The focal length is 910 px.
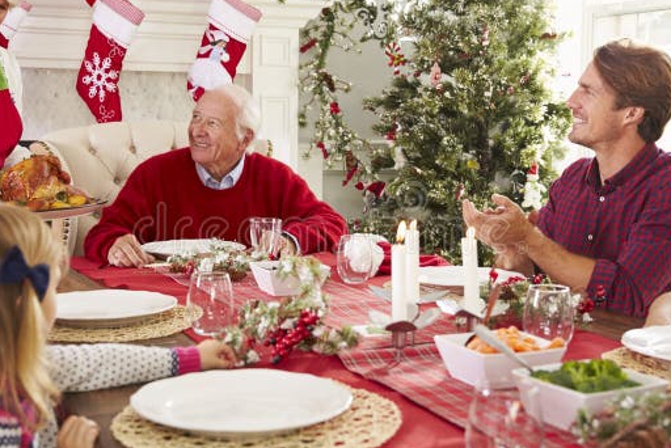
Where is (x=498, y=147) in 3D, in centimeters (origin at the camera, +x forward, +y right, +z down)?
(440, 79, -37)

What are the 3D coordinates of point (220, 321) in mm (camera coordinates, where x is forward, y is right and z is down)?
(1523, -192, 163)

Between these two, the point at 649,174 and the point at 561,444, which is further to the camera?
the point at 649,174

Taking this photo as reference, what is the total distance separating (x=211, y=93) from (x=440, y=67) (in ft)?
5.96

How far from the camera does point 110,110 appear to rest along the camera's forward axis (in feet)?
13.6

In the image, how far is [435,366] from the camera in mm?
1422

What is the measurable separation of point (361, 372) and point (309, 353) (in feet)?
0.46

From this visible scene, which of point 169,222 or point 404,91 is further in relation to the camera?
point 404,91

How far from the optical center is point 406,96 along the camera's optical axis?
4.57 m

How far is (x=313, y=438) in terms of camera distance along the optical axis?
1086 mm

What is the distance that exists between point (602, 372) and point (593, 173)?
1.33m

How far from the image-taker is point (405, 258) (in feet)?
4.85

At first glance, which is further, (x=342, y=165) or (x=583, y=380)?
(x=342, y=165)

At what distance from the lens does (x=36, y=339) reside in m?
1.11

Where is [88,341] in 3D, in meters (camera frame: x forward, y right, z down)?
(1.57, -0.43, 0.20)

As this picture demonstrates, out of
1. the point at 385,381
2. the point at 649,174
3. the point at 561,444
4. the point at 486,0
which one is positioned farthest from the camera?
the point at 486,0

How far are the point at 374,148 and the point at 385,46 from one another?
57cm

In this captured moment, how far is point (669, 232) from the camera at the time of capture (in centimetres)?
209

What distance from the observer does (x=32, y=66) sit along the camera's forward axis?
13.5 ft

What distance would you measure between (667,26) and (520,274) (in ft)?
8.73

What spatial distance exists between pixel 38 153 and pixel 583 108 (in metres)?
1.49

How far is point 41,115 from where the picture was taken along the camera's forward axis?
4218mm

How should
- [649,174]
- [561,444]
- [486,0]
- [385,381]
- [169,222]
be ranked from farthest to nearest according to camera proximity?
1. [486,0]
2. [169,222]
3. [649,174]
4. [385,381]
5. [561,444]
